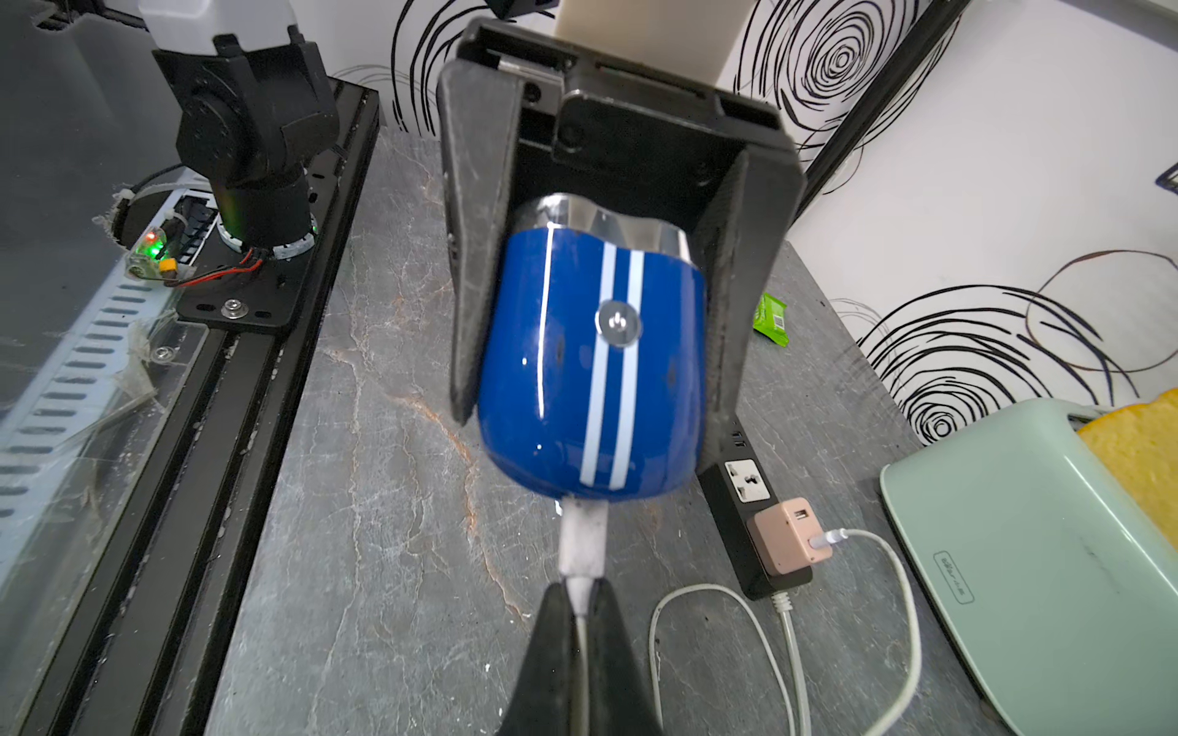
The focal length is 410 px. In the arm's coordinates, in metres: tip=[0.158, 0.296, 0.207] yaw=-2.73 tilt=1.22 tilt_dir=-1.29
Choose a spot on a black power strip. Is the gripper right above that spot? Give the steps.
Black power strip: at (734, 504)
Going straight down, the gripper lands at: (464, 698)
Gap right in the picture ≈ 0.194 m
Gap up in the picture ≈ 0.126 m
Picture right, in the arm's axes = (cos(yaw), sin(yaw)) = (cos(-2.73), sin(-2.73)) = (-0.916, -0.400)
Picture up, in the arm's axes = (-sin(yaw), cos(yaw)) = (0.400, -0.916)
Move = gap right × picture right + gap up × picture up = 0.194 × (-0.916, -0.400) + 0.126 × (0.400, -0.916) = (-0.127, -0.193) m
Target = tip + move = (0.158, 0.296) + (-0.127, -0.193) = (0.031, 0.103) m
Distance to move = √((-0.127)² + (-0.193)²) = 0.231 m
Lined up (within 0.02 m)? 0.231 ≥ 0.02, so no
